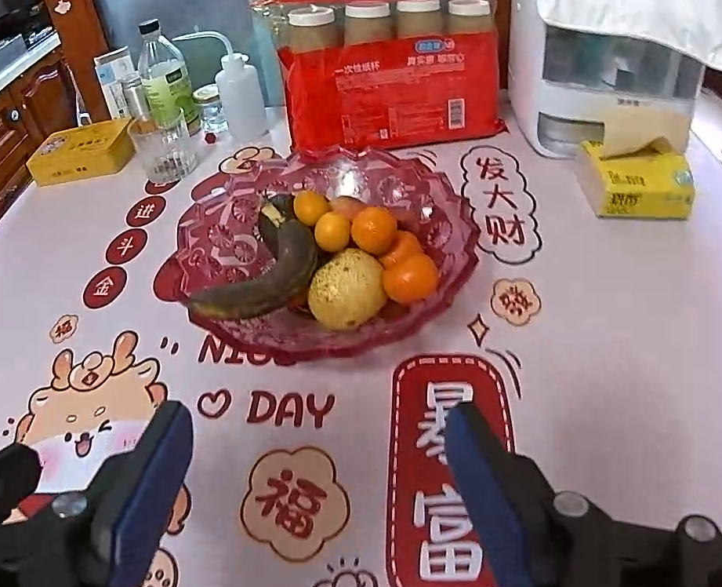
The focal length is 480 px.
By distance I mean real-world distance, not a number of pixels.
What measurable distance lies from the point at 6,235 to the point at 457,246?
0.645 m

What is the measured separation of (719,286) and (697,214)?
4.89 inches

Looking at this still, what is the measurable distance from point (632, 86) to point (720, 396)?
37.6 centimetres

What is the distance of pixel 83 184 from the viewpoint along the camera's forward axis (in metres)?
0.645

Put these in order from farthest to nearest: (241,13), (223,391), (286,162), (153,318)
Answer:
(241,13), (286,162), (153,318), (223,391)

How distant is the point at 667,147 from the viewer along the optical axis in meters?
0.467

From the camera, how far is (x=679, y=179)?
1.520 feet

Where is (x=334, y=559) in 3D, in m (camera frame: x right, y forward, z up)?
(-0.015, 0.297, -0.185)

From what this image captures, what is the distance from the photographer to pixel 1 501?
101mm

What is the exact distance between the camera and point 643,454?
32.5 cm

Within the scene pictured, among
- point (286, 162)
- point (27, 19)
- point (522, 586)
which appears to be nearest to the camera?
point (522, 586)

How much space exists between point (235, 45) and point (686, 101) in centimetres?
68.9

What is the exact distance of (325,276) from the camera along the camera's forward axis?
0.389 metres

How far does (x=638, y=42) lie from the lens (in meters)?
0.452

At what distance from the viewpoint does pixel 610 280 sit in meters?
0.448

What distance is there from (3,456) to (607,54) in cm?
64.1

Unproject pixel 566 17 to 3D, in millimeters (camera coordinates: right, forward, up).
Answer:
(225, 414, 288)

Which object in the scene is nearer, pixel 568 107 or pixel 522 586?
pixel 522 586

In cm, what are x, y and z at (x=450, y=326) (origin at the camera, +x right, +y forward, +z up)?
(8.1, 42.5, -3.0)

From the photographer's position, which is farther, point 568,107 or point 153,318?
point 568,107

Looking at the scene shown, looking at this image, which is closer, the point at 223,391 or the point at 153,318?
the point at 223,391

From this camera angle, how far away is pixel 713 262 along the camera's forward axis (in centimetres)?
45.1

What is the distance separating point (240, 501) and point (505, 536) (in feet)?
0.964
